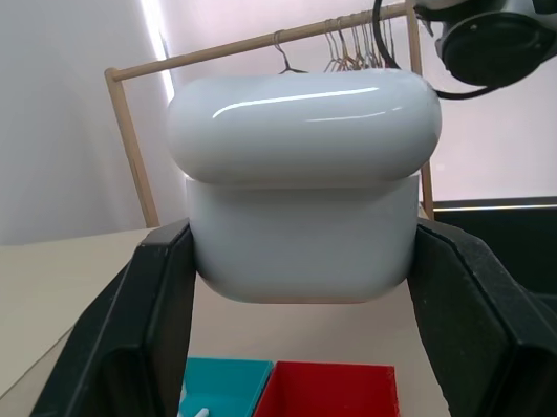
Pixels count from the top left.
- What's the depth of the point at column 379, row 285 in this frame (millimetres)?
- Roughly 88mm.
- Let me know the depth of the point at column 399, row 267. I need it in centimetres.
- About 9cm from the camera.
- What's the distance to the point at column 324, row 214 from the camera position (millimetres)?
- Estimated at 85mm.
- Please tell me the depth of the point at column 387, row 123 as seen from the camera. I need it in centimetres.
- It's about 7cm away.
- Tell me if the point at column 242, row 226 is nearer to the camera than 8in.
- Yes
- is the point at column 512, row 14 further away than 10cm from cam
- Yes
